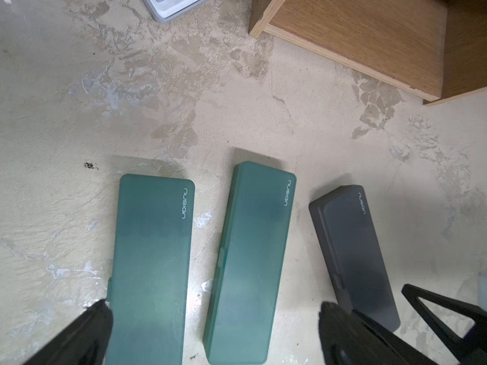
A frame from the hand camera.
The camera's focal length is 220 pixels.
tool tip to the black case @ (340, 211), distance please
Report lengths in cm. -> 22.4
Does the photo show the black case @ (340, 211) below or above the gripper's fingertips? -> above
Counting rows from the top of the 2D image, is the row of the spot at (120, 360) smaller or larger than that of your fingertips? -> larger
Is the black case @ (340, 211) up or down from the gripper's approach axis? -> down
